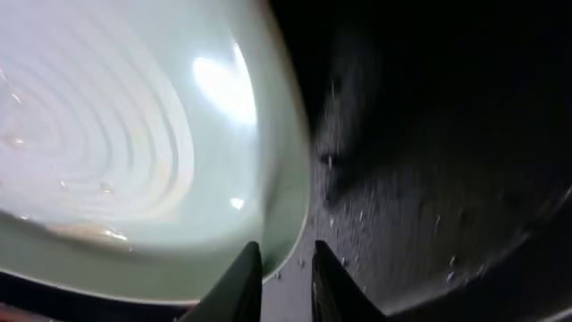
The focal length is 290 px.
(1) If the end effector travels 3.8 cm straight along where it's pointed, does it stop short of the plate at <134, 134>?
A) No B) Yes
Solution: A
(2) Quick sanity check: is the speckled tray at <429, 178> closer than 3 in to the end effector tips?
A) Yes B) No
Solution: A
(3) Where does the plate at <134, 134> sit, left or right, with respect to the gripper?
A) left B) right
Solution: A
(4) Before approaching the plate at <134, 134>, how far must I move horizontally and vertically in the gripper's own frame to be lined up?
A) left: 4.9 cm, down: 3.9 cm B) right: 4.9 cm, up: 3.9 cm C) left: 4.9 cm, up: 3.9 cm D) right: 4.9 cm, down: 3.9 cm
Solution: C
